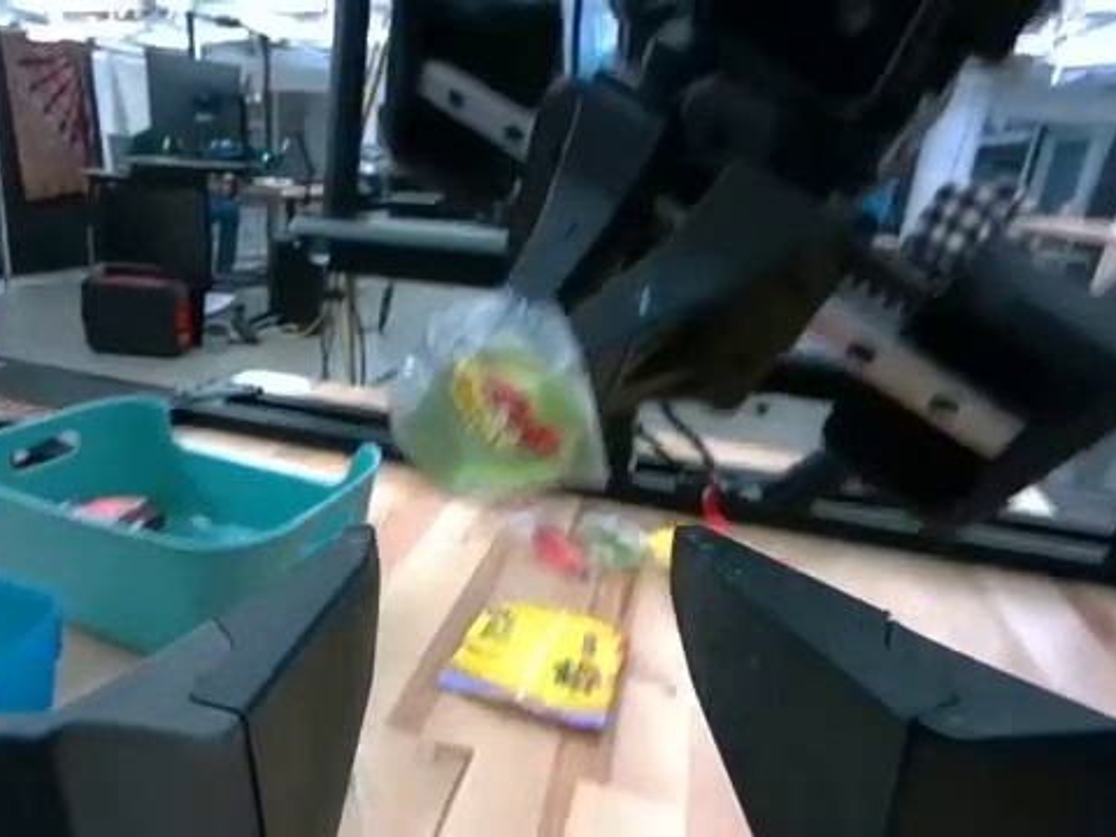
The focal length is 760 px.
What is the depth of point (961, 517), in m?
0.170
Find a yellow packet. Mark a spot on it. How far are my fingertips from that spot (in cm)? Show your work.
Where the fingertips would meet: pixel (529, 557), depth ~ 11.0 cm
Yellow packet: pixel (538, 659), depth ~ 36.8 cm
Forward = object depth - fingertip depth = 36.8 - 11.0 = 25.8 cm
Right of the fingertips ~ 2.8 cm
Down from the fingertips ~ 9.5 cm
Distance = sqrt(forward**2 + right**2 + down**2) = sqrt(25.8**2 + 2.8**2 + 9.5**2) = 27.6 cm
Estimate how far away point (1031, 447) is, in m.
0.151
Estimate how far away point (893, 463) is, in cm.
17.8
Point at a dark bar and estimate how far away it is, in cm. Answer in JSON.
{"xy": [342, 149], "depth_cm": 98.9}
